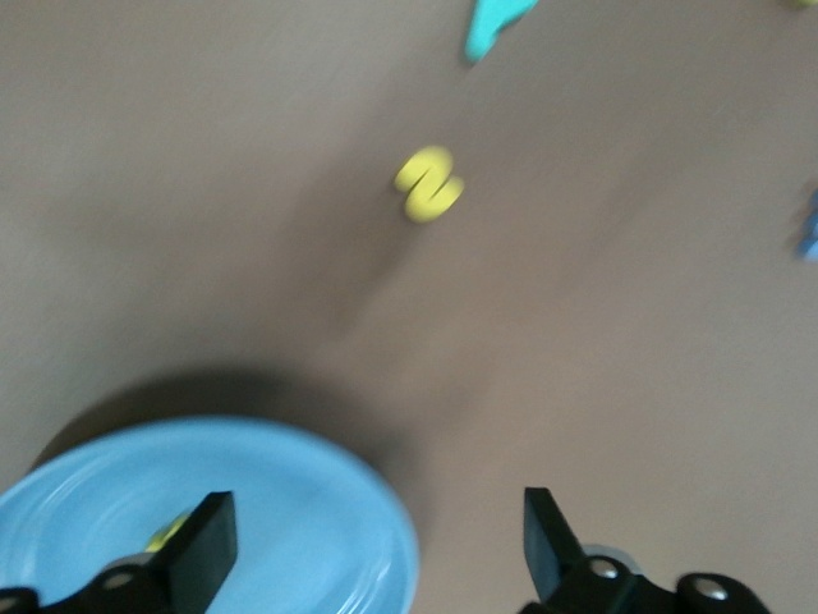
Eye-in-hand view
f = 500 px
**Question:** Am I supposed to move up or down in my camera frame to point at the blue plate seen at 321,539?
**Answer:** Down.

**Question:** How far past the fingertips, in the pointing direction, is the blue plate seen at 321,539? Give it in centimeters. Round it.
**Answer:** 8 cm.

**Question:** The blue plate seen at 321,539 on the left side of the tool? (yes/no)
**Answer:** Yes.

